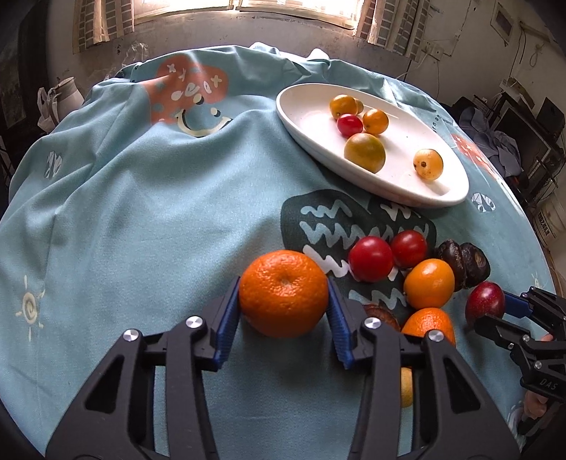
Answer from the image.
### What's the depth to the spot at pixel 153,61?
8.1 inches

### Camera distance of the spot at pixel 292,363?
4.2 inches

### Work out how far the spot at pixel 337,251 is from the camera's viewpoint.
5.9 inches

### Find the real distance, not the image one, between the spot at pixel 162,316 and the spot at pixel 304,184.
5.7 inches

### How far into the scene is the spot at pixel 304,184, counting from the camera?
7.1 inches

